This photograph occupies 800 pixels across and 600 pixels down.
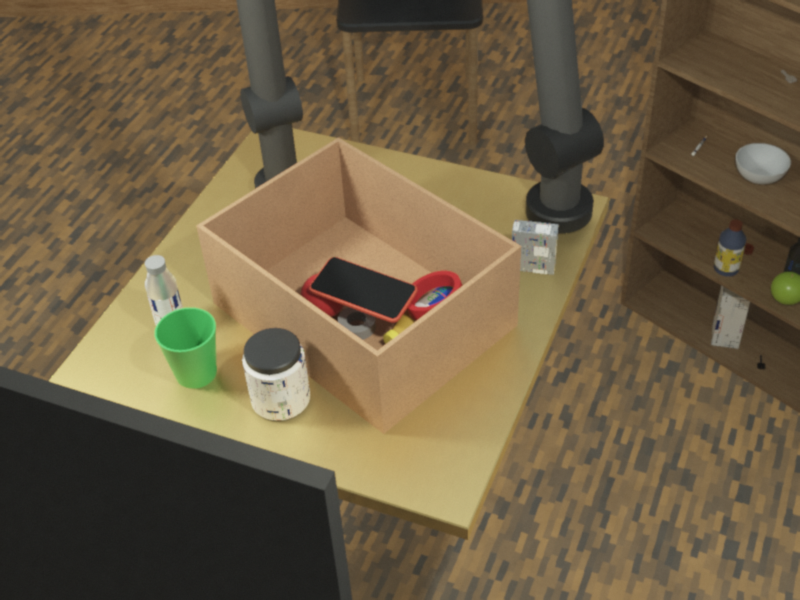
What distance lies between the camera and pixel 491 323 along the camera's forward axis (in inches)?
68.40

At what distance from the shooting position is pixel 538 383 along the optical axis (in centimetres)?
294.9

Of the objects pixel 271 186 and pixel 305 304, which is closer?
pixel 305 304

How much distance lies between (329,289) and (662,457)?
51.83 inches

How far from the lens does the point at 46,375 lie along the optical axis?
9.972ft

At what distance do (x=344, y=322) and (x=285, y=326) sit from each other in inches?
4.75

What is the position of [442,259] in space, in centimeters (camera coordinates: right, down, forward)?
(6.9, -6.6, 184.8)

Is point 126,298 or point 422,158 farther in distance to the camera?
point 422,158

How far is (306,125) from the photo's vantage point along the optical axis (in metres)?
3.788

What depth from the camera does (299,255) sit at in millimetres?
1938

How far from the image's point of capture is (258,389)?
64.54 inches

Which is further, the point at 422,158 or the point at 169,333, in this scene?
the point at 422,158

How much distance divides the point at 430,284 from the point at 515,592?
3.353 feet

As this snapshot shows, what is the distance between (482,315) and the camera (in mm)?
1703

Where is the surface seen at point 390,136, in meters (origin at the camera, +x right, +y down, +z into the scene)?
(-0.031, -0.538, 3.726)

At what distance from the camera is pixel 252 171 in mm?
2112

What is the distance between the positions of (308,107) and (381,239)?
2.003 metres
